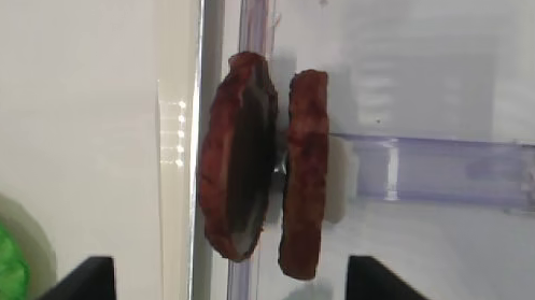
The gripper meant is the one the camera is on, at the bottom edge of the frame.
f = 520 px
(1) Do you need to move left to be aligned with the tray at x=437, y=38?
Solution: No
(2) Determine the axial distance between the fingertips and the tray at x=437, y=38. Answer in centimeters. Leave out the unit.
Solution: 17
